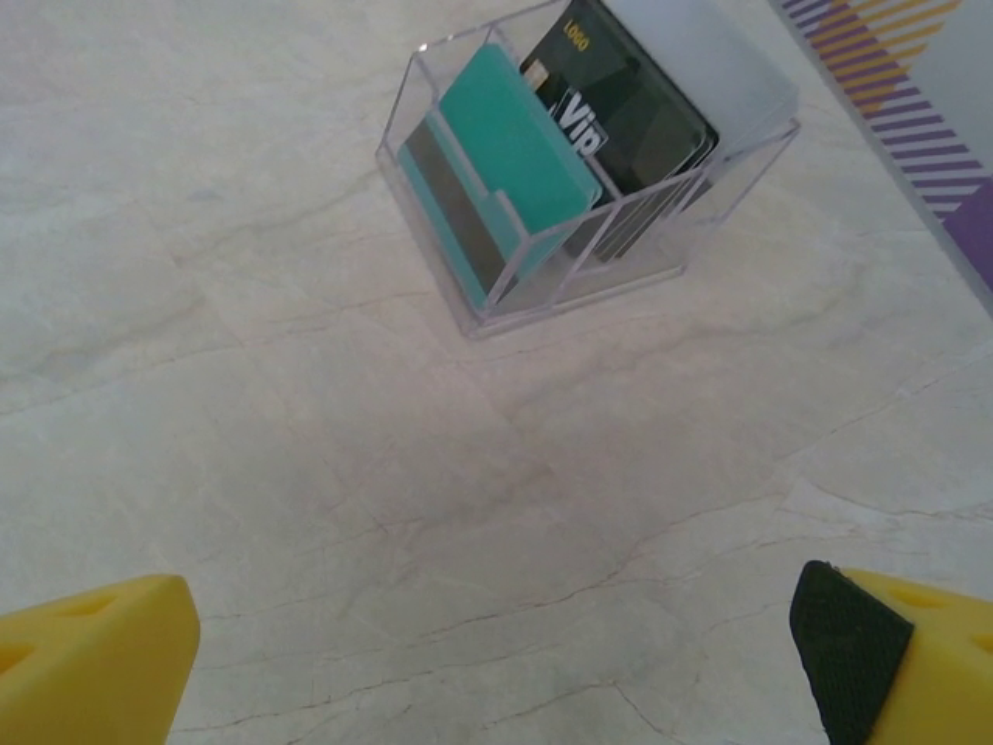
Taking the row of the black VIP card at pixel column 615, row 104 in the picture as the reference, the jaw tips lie below it.
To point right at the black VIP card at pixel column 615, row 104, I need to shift 42 millimeters to the right and 63 millimeters up.
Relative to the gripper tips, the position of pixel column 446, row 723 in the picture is lower.
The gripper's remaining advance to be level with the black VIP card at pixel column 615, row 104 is 165 millimeters.
